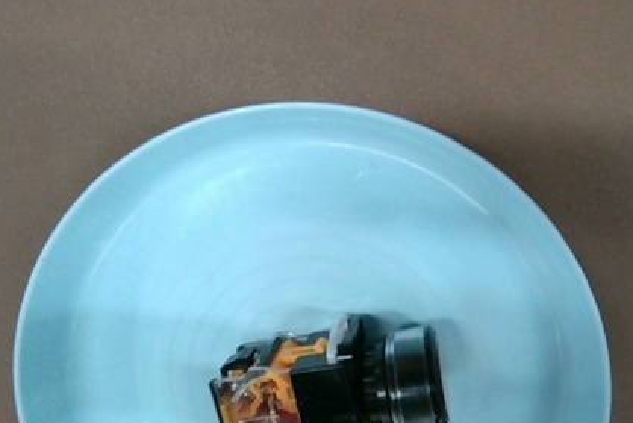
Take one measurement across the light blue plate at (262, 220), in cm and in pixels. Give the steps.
Physical size ~ 18.0 cm
Edge pixels: (15, 353), (606, 353)
Size in pixels = 606 - 15 = 591 px
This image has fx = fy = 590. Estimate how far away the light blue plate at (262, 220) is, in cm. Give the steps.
Depth = focal length * physical size / size in pixels = 590 * 18.0 / 591 = 18.0 cm
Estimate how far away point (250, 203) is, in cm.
18.4
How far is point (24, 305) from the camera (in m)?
0.18
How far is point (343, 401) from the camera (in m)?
0.17
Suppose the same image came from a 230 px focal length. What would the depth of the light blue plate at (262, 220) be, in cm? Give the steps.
Depth = focal length * physical size / size in pixels = 230 * 18.0 / 591 = 7.0 cm
